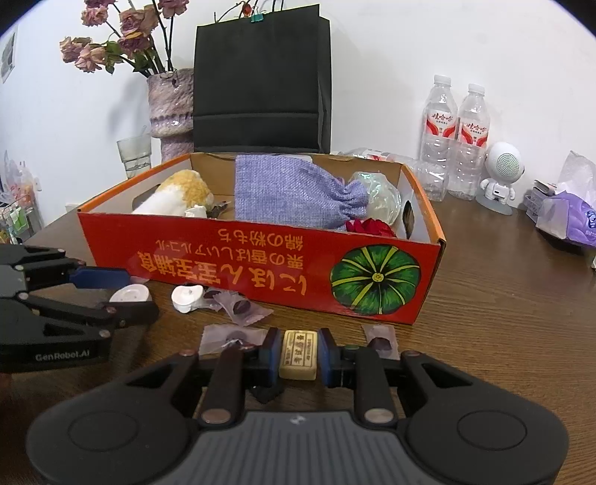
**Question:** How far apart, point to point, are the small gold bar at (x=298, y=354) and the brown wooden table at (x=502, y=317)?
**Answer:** Roughly 7.8 in

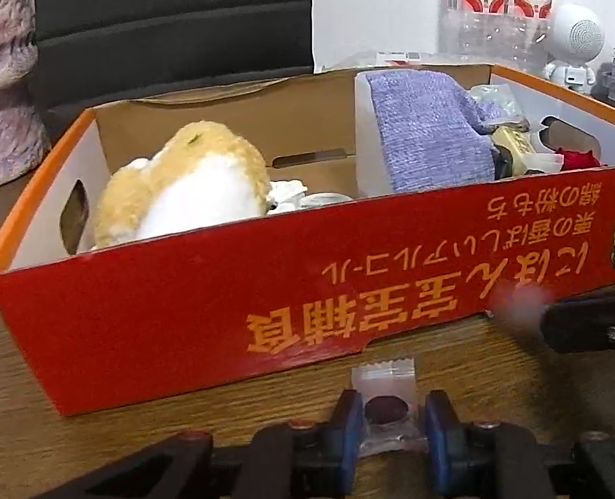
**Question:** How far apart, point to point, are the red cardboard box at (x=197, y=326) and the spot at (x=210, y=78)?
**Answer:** Roughly 12.7 in

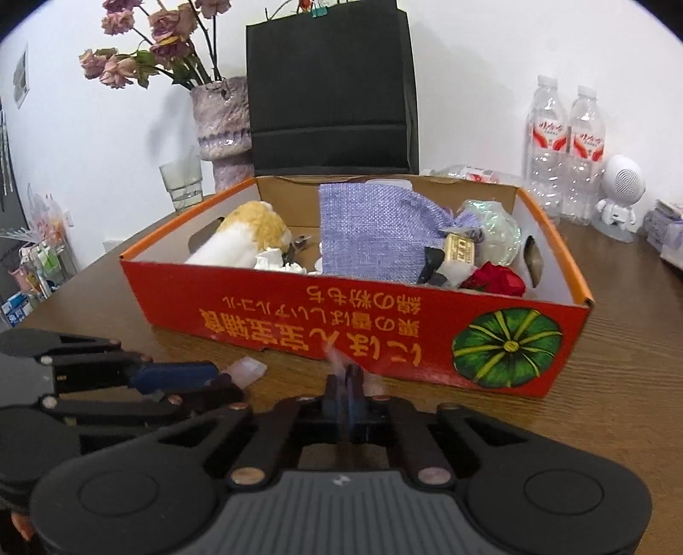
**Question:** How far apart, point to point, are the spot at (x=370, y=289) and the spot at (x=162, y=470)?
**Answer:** Roughly 4.8 in

